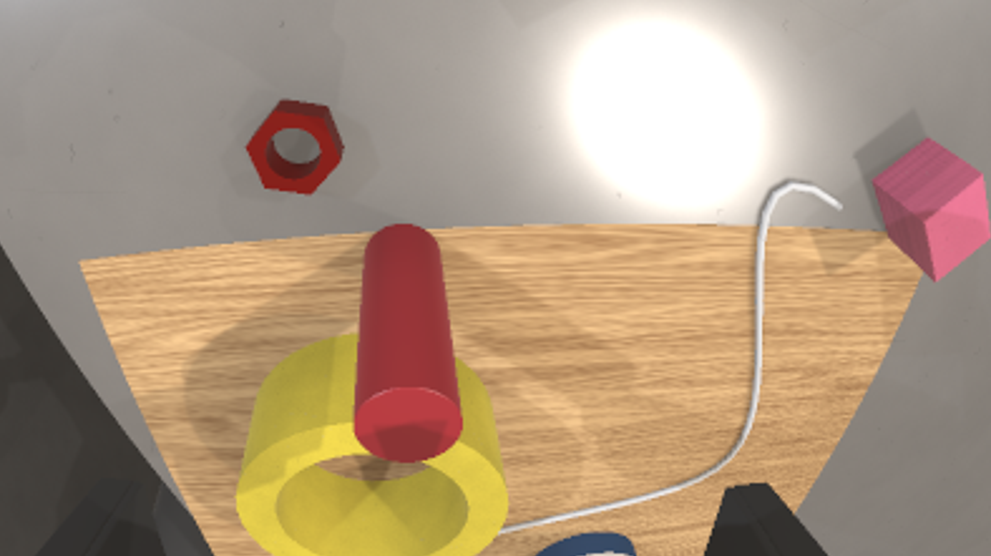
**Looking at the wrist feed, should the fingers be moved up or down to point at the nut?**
up

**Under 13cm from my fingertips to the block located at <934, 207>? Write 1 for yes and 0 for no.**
0

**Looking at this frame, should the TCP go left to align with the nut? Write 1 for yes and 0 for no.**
1

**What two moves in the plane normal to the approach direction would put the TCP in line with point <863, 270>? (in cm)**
right 19cm, then up 1cm

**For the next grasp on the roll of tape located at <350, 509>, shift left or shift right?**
left

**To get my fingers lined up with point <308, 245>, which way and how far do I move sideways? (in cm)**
left 4cm

